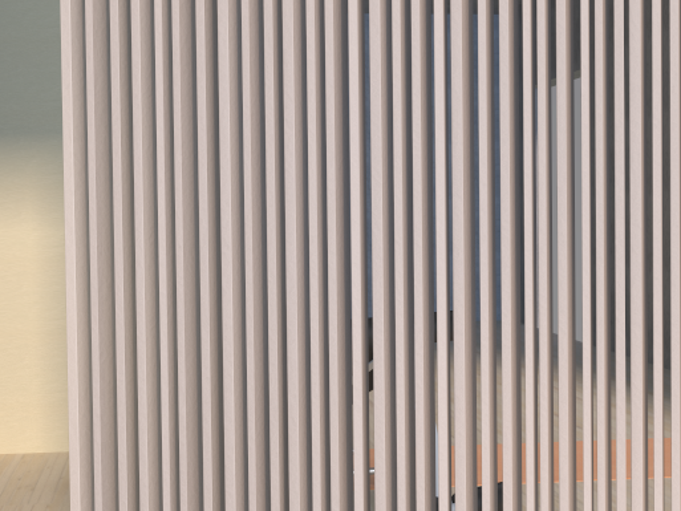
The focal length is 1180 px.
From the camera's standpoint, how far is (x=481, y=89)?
64.6 inches

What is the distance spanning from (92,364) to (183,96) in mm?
383

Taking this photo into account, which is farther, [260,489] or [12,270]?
[12,270]

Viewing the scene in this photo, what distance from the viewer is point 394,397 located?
1.67 metres

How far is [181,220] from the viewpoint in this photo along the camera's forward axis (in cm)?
159

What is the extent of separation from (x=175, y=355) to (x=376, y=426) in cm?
30

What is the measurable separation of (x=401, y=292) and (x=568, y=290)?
24 cm

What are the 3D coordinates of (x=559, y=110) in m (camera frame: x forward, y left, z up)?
(1.66, -0.31, 0.20)

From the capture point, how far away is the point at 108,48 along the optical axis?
159 cm

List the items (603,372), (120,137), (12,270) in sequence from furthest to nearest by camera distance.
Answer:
(12,270) > (603,372) > (120,137)

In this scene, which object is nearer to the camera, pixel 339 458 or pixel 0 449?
pixel 339 458

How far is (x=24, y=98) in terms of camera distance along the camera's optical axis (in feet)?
16.3

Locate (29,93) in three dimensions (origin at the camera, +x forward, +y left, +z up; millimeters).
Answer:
(4976, 1324, 690)

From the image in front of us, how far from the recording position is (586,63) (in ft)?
5.44

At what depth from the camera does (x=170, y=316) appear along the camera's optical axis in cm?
160

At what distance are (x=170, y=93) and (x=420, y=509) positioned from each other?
671 millimetres

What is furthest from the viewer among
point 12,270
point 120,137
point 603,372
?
point 12,270

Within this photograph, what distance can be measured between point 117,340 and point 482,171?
0.55 meters

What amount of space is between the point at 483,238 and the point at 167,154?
1.48 ft

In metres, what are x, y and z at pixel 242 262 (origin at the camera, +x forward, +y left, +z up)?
(1.63, 0.14, -0.01)

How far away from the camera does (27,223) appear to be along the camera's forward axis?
16.4ft

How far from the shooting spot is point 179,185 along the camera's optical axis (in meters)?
1.58

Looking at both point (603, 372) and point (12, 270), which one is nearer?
point (603, 372)
